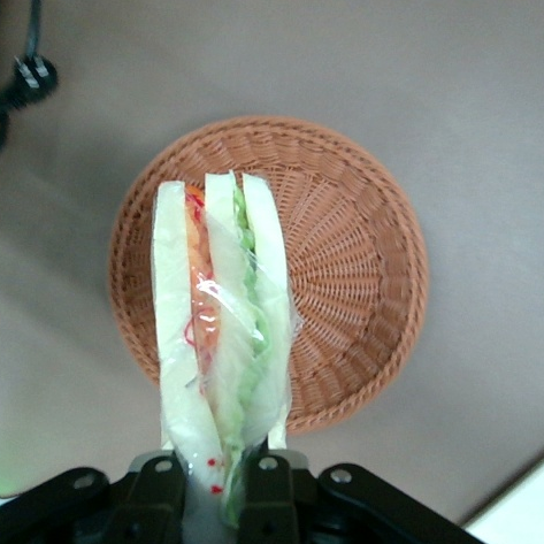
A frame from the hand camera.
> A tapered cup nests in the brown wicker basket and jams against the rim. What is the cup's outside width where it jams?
Approximately 10.6 inches.
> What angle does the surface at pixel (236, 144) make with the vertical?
Approximately 41°.
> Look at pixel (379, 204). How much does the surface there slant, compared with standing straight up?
Approximately 30°.
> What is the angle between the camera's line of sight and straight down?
Approximately 13°.
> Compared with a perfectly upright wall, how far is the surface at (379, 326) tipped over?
Approximately 32°.
